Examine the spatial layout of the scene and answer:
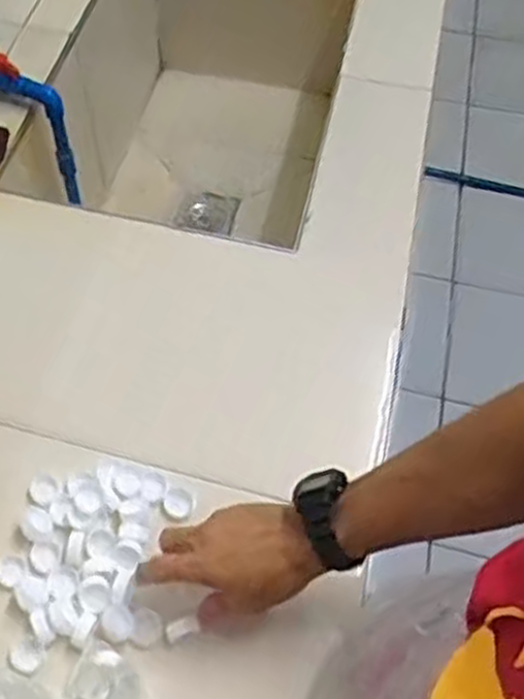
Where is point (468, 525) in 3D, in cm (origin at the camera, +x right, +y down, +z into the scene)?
(13.7, 11.6, 58.0)

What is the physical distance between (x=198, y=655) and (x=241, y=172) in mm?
919

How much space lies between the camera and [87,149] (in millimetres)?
1317

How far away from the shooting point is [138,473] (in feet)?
2.53

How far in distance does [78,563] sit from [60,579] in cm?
2.1

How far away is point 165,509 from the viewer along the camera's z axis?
2.510ft

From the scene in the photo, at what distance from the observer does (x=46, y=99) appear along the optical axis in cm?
98.5

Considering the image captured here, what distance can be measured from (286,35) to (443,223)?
0.69 m

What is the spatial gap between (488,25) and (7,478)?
2485 mm

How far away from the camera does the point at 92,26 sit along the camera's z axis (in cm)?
147.2

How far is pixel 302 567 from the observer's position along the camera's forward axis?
0.64m

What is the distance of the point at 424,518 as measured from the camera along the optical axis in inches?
23.01

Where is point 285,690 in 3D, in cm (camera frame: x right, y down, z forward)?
(1.5, 28.6, 72.5)

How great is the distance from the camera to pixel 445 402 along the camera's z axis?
1763 mm

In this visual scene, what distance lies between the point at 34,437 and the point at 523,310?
56.75 inches

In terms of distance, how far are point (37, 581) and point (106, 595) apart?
2.60 inches

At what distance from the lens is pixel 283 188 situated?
56.59 inches

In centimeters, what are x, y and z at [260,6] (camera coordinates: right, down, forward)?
(-0.2, -63.9, 141.7)
